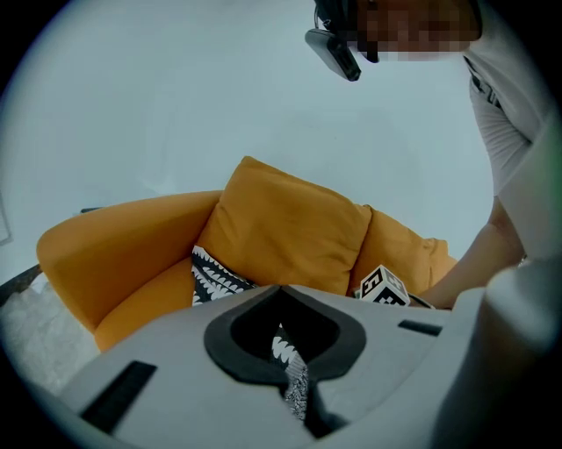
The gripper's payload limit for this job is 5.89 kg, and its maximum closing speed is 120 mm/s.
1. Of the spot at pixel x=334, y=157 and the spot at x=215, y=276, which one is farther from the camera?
spot at pixel x=334, y=157
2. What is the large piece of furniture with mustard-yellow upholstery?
It is a sofa.
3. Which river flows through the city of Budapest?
The Danube flows through Budapest.
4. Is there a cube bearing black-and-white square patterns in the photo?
Yes, there is.
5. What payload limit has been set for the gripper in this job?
The gripper's payload limit is 5.89 kg.
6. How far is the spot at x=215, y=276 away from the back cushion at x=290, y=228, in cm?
24.5
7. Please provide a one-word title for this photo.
Lounge
